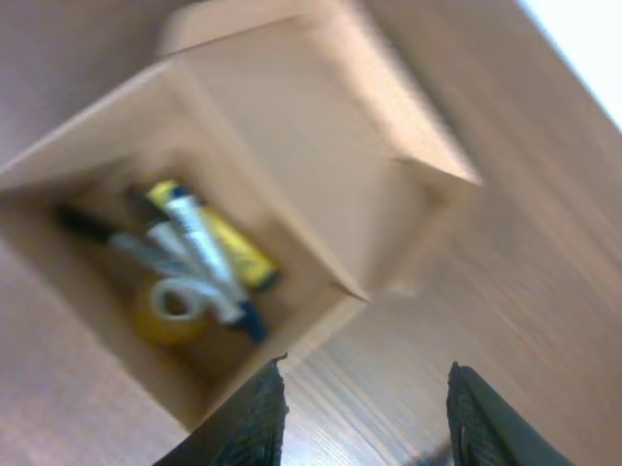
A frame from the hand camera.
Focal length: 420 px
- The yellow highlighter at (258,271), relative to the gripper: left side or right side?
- left
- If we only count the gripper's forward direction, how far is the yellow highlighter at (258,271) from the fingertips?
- roughly 234 mm
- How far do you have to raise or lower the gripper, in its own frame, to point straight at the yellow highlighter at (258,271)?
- down by 105 mm
